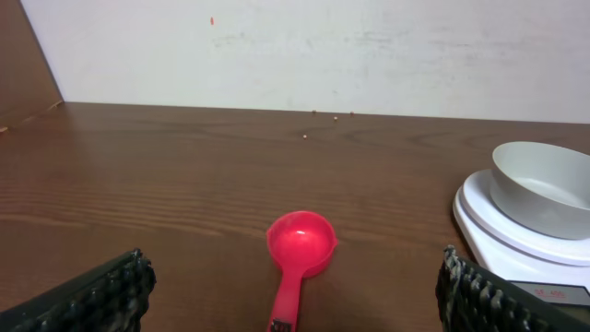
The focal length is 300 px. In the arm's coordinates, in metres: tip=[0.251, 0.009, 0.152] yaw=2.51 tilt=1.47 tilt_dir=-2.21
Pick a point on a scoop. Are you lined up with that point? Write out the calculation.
Scoop: pixel (301, 241)
Going straight down, the gripper lands: below the image
Offset right in the image ≈ 0.007 m
Offset up in the image ≈ 0.151 m
Image right, in the arm's axes = (cos(yaw), sin(yaw)) = (cos(2.51), sin(2.51)) = (-0.807, 0.590)
Image up, in the arm's axes = (-sin(yaw), cos(yaw)) = (-0.590, -0.807)
Move = offset right × image right + offset up × image up = 0.007 × (-0.807, 0.590) + 0.151 × (-0.590, -0.807) = (-0.095, -0.118) m
Goal = tip + move = (0.251, 0.009) + (-0.095, -0.118) = (0.156, -0.109) m
Length of the move = √((-0.095)² + (-0.118)²) = 0.151 m
Lined up (within 0.02 m)? 0.151 ≥ 0.02, so no
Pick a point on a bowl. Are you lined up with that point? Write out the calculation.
Bowl: pixel (544, 176)
Going straight down, the gripper lands: below the image
Offset right in the image ≈ 0.282 m
Offset up in the image ≈ 0.215 m
Image right, in the arm's axes = (cos(yaw), sin(yaw)) = (cos(2.51), sin(2.51)) = (-0.807, 0.590)
Image up, in the arm's axes = (-sin(yaw), cos(yaw)) = (-0.590, -0.807)
Move = offset right × image right + offset up × image up = 0.282 × (-0.807, 0.590) + 0.215 × (-0.590, -0.807) = (-0.354, -0.007) m
Goal = tip + move = (0.251, 0.009) + (-0.354, -0.007) = (-0.103, 0.002) m
Length of the move = √((-0.354)² + (-0.007)²) = 0.354 m
Lined up (within 0.02 m)? 0.354 ≥ 0.02, so no
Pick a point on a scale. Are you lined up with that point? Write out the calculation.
Scale: pixel (541, 262)
Going straight down, the gripper lands: below the image
Offset right in the image ≈ 0.224 m
Offset up in the image ≈ 0.119 m
Image right, in the arm's axes = (cos(yaw), sin(yaw)) = (cos(2.51), sin(2.51)) = (-0.807, 0.590)
Image up, in the arm's axes = (-sin(yaw), cos(yaw)) = (-0.590, -0.807)
Move = offset right × image right + offset up × image up = 0.224 × (-0.807, 0.590) + 0.119 × (-0.590, -0.807) = (-0.251, 0.036) m
Goal = tip + move = (0.251, 0.009) + (-0.251, 0.036) = (0.000, 0.045) m
Length of the move = √((-0.251)² + 0.036²) = 0.254 m
Lined up (within 0.02 m)? 0.254 ≥ 0.02, so no
